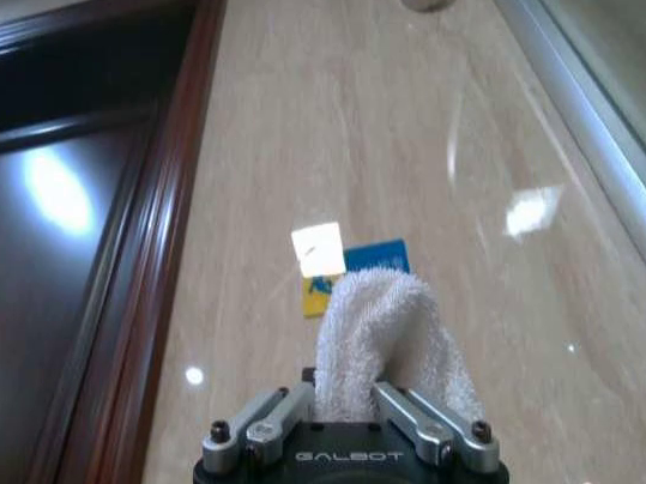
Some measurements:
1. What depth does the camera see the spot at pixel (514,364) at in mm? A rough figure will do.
353 millimeters
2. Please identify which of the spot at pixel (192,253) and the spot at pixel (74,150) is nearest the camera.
the spot at pixel (192,253)
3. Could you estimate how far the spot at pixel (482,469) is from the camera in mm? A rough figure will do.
124 millimeters
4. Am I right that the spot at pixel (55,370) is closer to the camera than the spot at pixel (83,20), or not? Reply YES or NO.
YES
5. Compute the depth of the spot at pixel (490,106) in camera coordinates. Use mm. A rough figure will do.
538 millimeters
